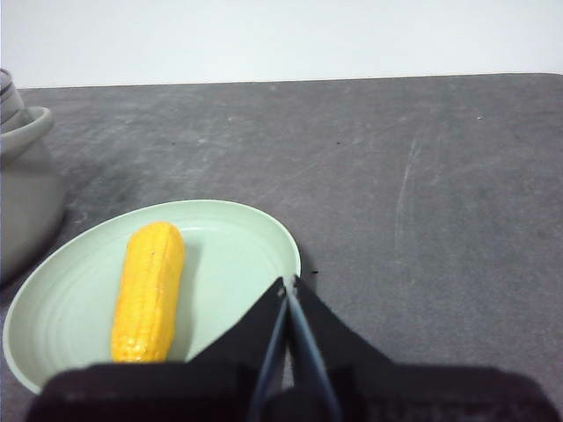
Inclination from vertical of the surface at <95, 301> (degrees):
88
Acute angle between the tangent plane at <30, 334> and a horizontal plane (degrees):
47
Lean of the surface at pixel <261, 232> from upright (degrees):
47
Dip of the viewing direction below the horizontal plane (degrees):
34
